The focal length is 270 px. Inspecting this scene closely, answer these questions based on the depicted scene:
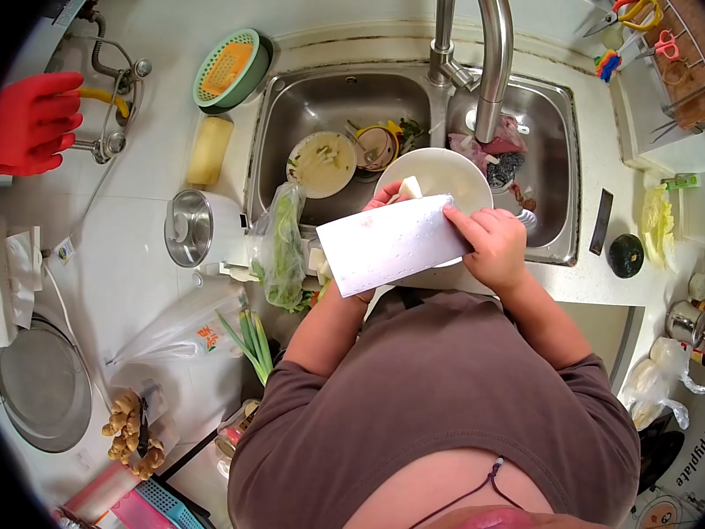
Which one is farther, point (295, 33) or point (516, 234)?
point (295, 33)

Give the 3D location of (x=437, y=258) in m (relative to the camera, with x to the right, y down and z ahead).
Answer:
(0.093, -0.007, 0.288)

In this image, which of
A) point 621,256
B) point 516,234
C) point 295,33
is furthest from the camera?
point 295,33

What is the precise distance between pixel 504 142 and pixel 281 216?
544 millimetres

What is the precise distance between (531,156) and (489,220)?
1.595 ft

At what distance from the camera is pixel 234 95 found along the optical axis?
1.628 feet

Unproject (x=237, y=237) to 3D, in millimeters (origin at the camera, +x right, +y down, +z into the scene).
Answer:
(-275, -64, 606)

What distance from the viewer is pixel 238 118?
596 millimetres

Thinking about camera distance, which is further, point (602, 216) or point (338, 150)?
point (338, 150)

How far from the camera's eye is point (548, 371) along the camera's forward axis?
18.4cm

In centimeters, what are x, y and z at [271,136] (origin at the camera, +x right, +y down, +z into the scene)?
(-21.2, -32.2, 61.6)

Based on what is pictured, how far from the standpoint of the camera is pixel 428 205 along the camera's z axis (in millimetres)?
312

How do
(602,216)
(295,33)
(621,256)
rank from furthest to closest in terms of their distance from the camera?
(295,33)
(602,216)
(621,256)

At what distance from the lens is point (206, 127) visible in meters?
0.546

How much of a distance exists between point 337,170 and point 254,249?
28.8 centimetres

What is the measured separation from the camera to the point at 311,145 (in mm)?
674

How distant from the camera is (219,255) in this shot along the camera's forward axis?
64.1cm

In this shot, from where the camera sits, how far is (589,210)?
40.8 cm

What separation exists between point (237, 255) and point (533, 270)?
26.18 inches

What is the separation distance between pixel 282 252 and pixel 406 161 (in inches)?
11.71

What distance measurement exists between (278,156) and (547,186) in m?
0.704

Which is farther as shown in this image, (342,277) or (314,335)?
(314,335)

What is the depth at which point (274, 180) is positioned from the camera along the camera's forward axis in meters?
0.652
